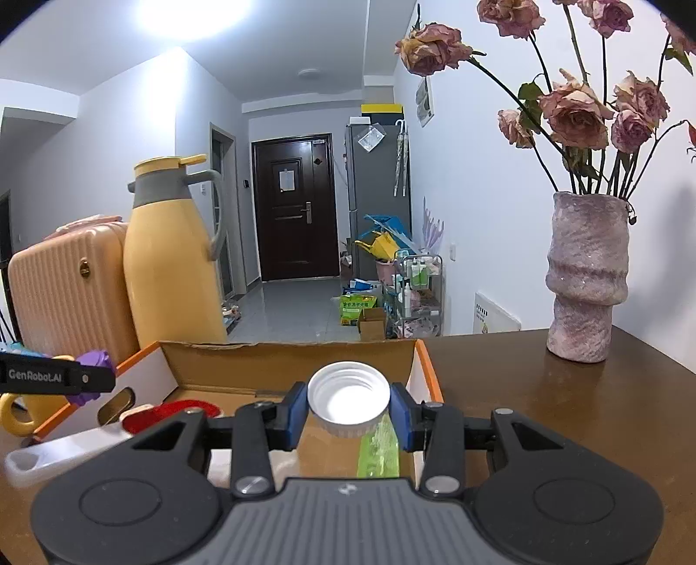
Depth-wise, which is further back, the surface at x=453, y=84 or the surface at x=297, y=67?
the surface at x=297, y=67

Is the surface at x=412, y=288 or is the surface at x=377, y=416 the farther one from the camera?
the surface at x=412, y=288

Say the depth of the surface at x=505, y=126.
0.38 meters

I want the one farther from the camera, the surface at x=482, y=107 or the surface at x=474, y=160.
the surface at x=474, y=160

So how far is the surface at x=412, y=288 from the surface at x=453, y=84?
1.21 meters

